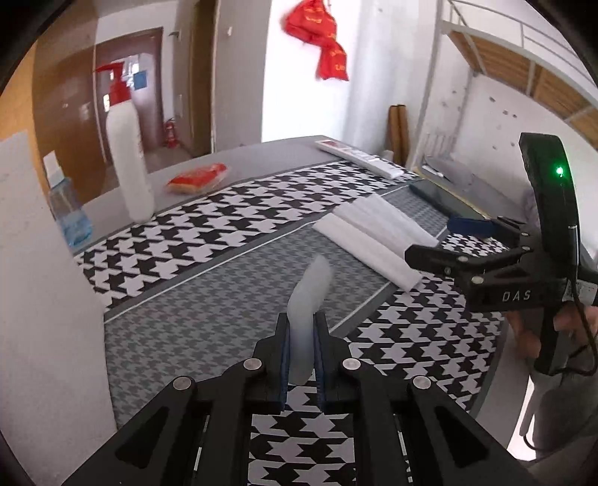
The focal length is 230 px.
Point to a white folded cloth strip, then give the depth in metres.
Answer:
(310,295), 0.128 metres

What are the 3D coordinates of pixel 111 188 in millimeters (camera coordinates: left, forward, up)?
(2091, 1820, 793)

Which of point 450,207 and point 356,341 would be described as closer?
point 356,341

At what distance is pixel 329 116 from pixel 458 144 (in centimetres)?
124.5

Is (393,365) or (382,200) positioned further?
(382,200)

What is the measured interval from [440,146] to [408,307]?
187.0cm

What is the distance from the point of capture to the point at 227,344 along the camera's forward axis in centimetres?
14.3

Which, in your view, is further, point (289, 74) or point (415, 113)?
point (415, 113)

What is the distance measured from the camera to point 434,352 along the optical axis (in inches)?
5.77

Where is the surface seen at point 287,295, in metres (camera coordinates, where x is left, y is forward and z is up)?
(0.010, 0.178, -0.027)

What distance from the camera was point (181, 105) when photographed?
2150 millimetres

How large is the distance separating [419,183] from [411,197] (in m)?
0.054

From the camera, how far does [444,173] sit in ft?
4.038

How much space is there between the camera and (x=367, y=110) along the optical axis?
5.169 ft

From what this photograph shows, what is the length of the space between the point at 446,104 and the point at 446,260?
7.615 ft

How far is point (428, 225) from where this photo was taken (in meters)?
0.274

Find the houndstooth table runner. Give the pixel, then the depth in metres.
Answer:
(209, 295), 0.170 metres

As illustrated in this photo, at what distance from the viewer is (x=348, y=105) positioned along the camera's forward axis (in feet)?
4.687

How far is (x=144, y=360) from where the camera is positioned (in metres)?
0.123
